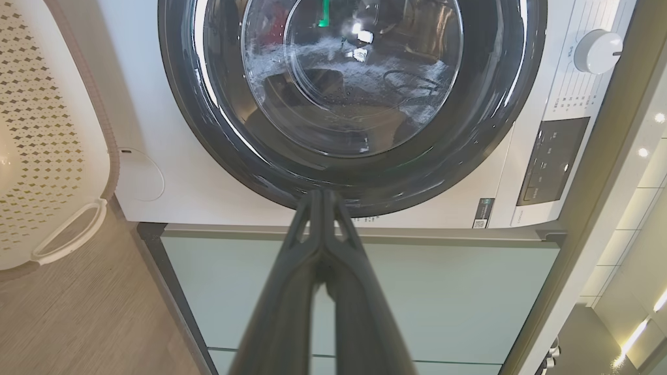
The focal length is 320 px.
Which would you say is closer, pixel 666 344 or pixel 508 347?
pixel 508 347

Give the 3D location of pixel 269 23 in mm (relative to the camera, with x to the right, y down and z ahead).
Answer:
(-88, -225, 418)

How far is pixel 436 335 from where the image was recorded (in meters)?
0.763

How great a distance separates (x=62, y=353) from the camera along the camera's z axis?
0.536 metres

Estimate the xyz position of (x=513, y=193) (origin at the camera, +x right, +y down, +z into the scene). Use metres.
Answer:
(0.298, 0.009, 0.532)

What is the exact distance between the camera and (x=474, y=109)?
0.443 meters

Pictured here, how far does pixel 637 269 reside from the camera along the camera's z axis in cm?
123.9

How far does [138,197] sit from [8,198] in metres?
0.205

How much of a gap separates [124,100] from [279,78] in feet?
0.834

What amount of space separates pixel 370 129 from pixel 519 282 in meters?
0.449

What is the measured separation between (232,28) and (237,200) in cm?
29.0

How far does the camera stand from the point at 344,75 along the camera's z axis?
45.4cm

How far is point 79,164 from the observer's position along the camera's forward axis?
0.432m

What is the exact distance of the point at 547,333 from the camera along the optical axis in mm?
703

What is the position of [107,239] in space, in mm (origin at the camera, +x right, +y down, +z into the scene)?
(-446, 102, 625)

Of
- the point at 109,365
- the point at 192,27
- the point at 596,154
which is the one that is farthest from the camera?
the point at 109,365

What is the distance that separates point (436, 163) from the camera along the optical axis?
18.86 inches

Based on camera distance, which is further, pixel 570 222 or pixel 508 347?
pixel 508 347

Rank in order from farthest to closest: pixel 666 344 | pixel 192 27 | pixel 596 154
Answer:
pixel 666 344 > pixel 596 154 > pixel 192 27

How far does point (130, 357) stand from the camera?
28.07 inches

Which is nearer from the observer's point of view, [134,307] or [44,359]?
[44,359]

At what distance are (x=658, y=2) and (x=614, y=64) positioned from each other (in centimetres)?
8.7

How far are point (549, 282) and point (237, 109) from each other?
0.678 metres
